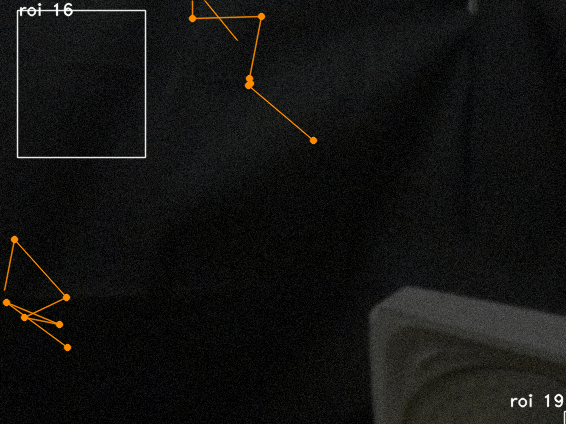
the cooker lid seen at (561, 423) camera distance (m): 0.139
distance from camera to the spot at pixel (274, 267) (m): 0.670
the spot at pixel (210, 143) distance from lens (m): 0.645
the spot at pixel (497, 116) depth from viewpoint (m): 0.787
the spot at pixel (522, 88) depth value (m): 0.750
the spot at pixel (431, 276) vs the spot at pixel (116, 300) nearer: spot at pixel (116, 300)
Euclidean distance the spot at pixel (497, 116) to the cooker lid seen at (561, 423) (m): 0.809
